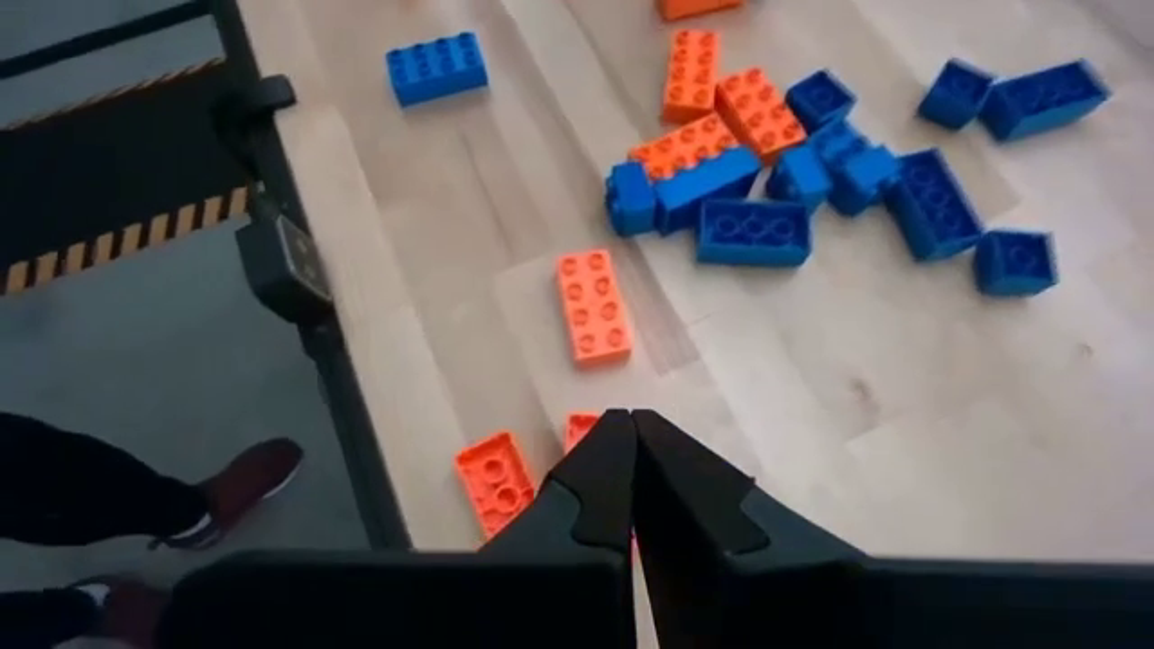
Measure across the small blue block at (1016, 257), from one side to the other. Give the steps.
Physical size ≈ 3.8 cm
Edges: (1016, 231), (1016, 296)
Apparent size = 296 − 231 = 65 px
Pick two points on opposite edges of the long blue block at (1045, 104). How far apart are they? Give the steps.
Physical size ≈ 3.9 cm
Edges: (1036, 72), (1052, 129)
Apparent size = √((1052 − 1036)² + (129 − 72)²) = 59 px
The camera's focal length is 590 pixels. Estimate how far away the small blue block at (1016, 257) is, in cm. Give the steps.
Distance from the camera = focal length × physical size ÷ apparent size = 590 × 3.8 ÷ 65 = 34.5 cm
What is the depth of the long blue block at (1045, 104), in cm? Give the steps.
Distance from the camera = focal length × physical size ÷ apparent size = 590 × 3.9 ÷ 59 = 39.0 cm
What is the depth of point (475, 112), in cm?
40.2
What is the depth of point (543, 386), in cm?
33.3
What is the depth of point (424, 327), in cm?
34.8
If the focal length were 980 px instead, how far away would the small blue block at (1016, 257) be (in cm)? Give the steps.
Distance from the camera = focal length × physical size ÷ apparent size = 980 × 3.8 ÷ 65 = 57.3 cm
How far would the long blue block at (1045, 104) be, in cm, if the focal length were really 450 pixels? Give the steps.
Distance from the camera = focal length × physical size ÷ apparent size = 450 × 3.9 ÷ 59 = 29.7 cm
